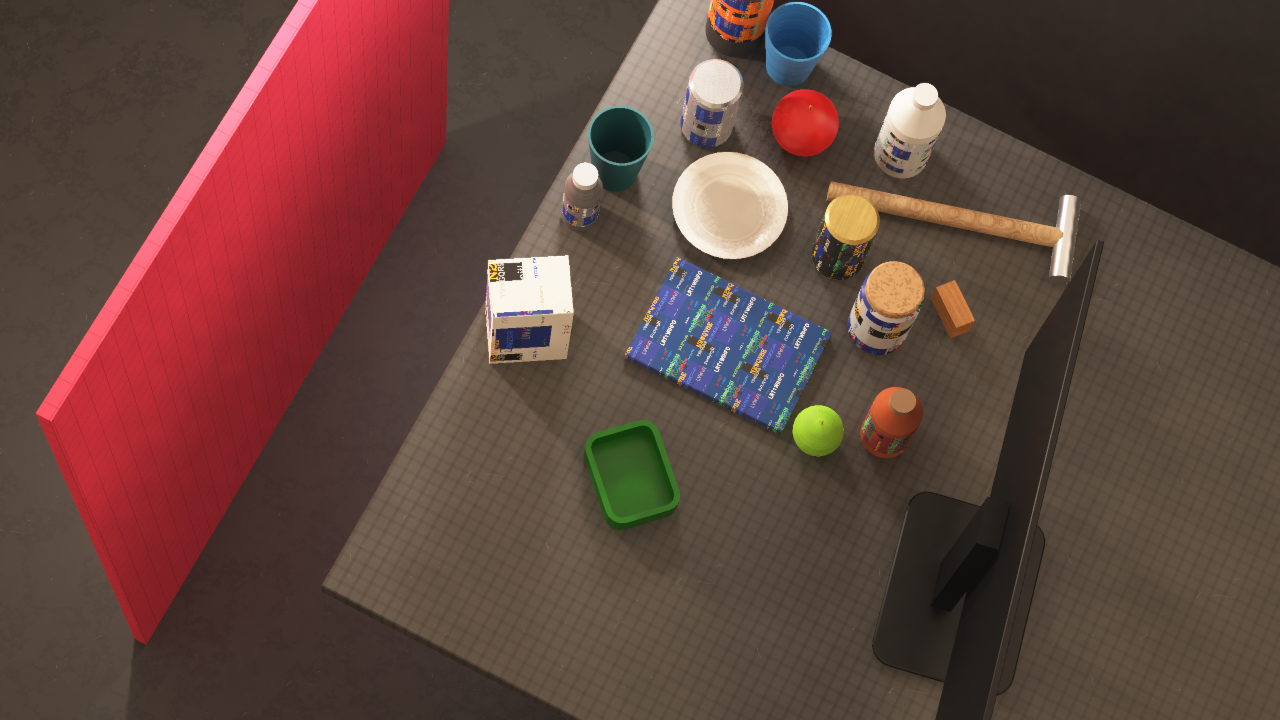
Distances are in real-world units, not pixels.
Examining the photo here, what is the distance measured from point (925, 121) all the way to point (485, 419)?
0.638 meters

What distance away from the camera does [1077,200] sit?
320.8cm

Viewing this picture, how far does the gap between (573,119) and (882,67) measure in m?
0.639

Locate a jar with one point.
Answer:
[886,308]

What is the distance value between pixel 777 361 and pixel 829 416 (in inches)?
4.23

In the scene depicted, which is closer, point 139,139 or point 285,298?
point 285,298

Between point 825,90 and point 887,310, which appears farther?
point 825,90

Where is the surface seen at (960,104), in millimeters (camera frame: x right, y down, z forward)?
(466, -371, 3748)

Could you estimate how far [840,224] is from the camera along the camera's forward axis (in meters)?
3.065

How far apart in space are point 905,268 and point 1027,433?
302 millimetres

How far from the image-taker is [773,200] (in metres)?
3.189

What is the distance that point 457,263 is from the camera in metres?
4.100

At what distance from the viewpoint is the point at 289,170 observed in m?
3.323

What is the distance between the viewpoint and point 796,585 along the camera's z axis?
3.036 m

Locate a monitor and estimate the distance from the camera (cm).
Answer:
(985, 566), 284.0 cm

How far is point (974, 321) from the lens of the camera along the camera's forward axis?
10.275 feet

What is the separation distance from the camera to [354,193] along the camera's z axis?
3.731 m

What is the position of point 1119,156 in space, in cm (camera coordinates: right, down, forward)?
(68.1, -28.9, 366.3)

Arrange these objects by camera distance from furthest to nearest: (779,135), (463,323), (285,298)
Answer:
1. (463,323)
2. (285,298)
3. (779,135)
